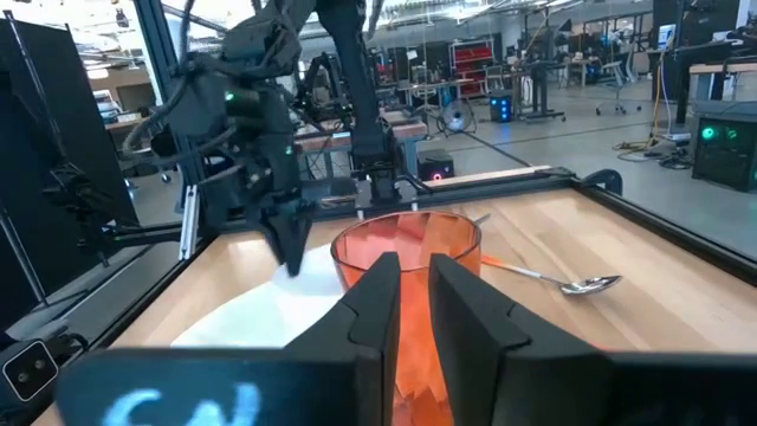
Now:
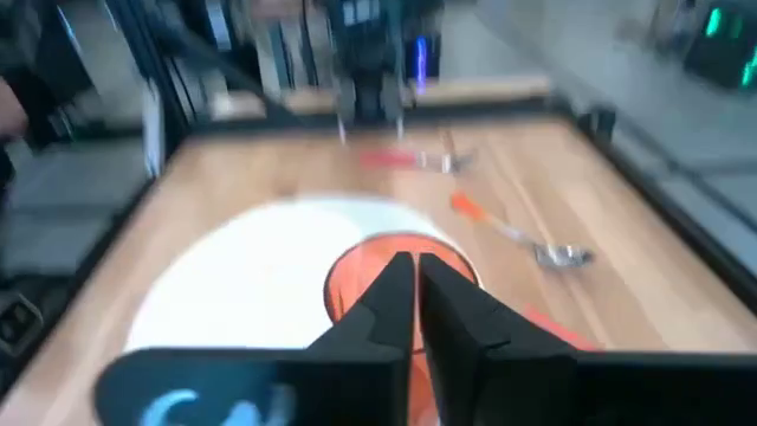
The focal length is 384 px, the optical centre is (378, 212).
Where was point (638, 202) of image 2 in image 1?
[661, 241]
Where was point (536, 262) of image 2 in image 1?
[562, 295]
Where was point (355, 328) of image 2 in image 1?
on the gripper
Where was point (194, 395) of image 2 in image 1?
on the gripper
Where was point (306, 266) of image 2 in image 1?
hidden
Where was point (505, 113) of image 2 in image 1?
[514, 189]
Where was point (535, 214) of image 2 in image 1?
[554, 259]
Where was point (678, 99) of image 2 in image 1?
[698, 198]
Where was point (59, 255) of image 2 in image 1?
[85, 326]
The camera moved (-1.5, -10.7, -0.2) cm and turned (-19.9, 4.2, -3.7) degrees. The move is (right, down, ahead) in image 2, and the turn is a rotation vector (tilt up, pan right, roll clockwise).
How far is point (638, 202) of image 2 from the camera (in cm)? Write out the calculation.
Same point in image 1: (661, 241)
Lens distortion: small
Without the rotation = (661, 241) rotated by (19.9, -4.2, 3.7) degrees = (628, 124)
Shift in y = 124 - 202 = -78 px
Pixels from centre = 124 - 212 = -88 px
Depth = (focal length · move down - pixels from centre · move ahead) / shift = (384 · (-10.7) - (-88) · (-0.2)) / (-78) = (-4108.8 - 17.6) / (-78) = -4126.4 / (-78) = 52.9 cm
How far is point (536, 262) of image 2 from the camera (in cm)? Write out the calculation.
Same point in image 1: (562, 295)
Lens distortion: small
Without the rotation = (562, 295) rotated by (19.9, -4.2, 3.7) degrees = (524, 170)
Shift in y = 170 - 262 = -92 px
Pixels from centre = 170 - 212 = -42 px
Depth = (focal length · move down - pixels from centre · move ahead) / shift = (384 · (-10.7) - (-42) · (-0.2)) / (-92) = (-4108.8 - 8.4) / (-92) = -4117.2 / (-92) = 44.8 cm
